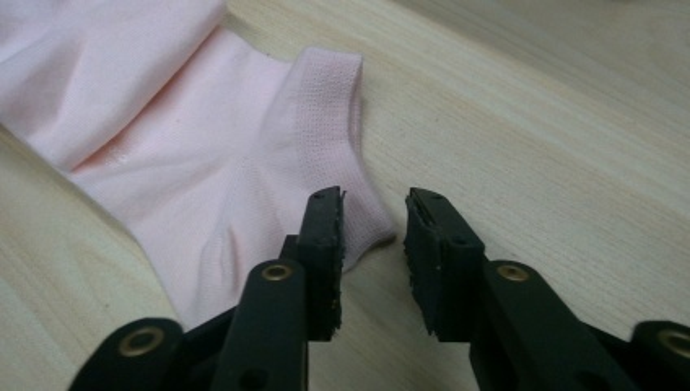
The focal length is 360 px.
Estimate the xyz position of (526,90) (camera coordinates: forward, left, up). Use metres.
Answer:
(0.129, -0.067, 0.038)

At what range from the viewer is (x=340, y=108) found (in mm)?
120

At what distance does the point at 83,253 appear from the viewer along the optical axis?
0.120 meters

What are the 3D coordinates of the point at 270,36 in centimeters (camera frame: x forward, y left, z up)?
(14.6, 3.0, 6.6)

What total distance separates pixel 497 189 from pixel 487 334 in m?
0.062

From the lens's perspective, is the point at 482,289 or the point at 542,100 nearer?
the point at 482,289

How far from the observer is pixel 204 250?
115mm

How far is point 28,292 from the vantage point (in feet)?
0.384

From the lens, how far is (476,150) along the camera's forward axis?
12.2 centimetres

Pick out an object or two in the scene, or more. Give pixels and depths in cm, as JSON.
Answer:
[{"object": "ribbed cuff", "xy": [326, 98], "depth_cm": 12.0}, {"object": "sock", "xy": [244, 153], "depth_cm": 12.4}]

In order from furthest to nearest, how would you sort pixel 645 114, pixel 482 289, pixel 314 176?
pixel 645 114, pixel 314 176, pixel 482 289

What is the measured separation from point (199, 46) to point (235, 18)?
0.026 m

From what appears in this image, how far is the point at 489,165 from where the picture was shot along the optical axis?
12.0 cm

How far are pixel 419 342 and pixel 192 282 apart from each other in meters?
0.073

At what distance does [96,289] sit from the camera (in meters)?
0.116

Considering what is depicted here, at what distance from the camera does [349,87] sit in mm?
120

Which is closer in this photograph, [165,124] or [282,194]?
[282,194]

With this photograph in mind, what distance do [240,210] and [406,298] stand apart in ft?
0.185
